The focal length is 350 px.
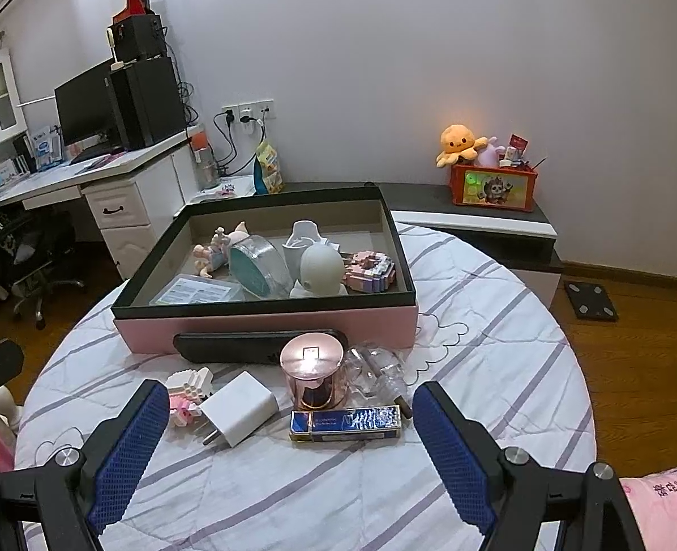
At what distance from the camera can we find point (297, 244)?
0.37m

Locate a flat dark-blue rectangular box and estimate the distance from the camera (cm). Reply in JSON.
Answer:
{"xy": [346, 425], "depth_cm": 22.8}

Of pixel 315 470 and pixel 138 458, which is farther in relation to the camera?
pixel 315 470

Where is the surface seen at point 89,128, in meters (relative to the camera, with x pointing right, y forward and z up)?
(-1.222, 1.320, 0.773)

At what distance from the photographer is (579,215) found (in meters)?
1.33

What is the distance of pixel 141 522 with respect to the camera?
16.6cm

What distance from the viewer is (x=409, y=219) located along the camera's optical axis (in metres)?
1.16

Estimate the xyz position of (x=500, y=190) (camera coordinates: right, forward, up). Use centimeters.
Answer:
(60.8, 117.7, 31.4)

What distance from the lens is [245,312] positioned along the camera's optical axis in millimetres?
277

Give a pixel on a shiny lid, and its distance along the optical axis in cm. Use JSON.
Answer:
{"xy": [312, 368], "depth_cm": 23.0}

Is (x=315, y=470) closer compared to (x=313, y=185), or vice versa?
(x=315, y=470)

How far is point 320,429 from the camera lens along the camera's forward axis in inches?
8.95

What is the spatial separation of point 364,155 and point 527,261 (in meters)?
0.77

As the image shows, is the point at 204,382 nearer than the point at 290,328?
Yes

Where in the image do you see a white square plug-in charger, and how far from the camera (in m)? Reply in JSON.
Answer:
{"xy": [238, 408], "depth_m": 0.236}

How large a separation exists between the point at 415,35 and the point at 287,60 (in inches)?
20.73

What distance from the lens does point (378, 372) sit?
0.863 feet

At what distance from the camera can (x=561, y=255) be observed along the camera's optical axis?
1.46 m

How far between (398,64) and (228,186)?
85.5 centimetres

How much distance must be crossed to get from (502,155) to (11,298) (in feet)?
9.86

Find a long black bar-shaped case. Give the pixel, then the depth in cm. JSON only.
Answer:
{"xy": [261, 347], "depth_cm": 27.6}
